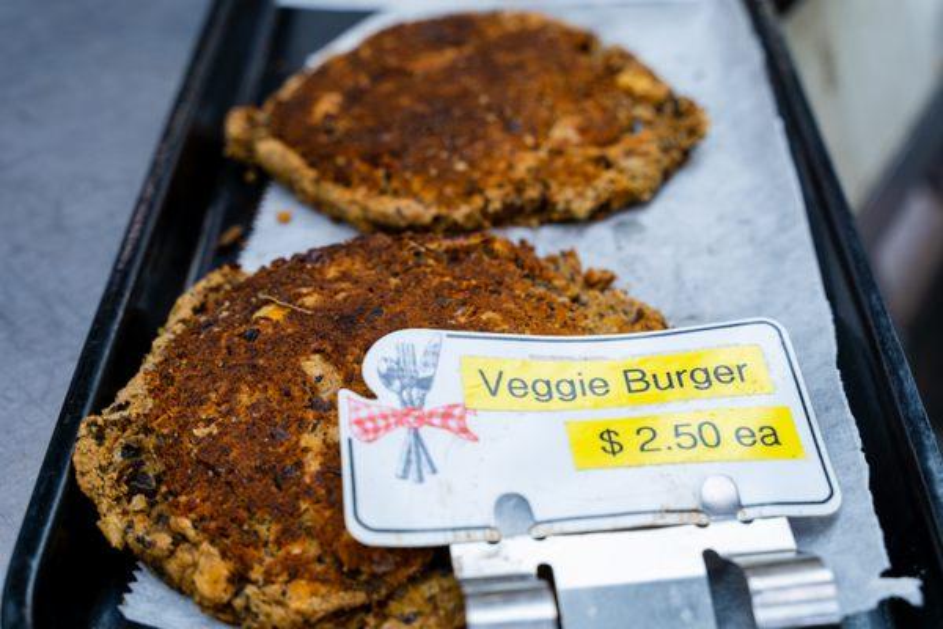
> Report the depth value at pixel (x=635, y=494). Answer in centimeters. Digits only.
30
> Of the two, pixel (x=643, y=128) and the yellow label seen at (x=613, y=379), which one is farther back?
pixel (x=643, y=128)
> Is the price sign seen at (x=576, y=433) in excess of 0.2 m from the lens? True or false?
true
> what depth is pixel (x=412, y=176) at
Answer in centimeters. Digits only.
41
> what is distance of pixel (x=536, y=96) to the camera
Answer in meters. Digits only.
0.43
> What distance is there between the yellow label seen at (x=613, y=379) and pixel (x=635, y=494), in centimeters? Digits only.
3
